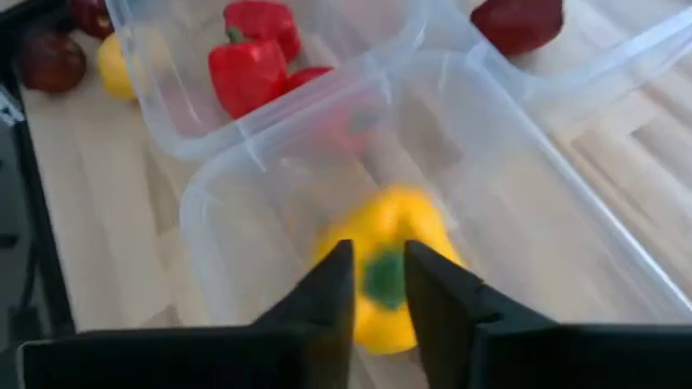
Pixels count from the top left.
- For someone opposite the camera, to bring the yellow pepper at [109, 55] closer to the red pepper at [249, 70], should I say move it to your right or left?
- left
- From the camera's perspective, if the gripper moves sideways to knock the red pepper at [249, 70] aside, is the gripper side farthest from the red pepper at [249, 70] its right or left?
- right
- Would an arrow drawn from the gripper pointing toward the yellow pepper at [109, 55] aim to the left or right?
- left
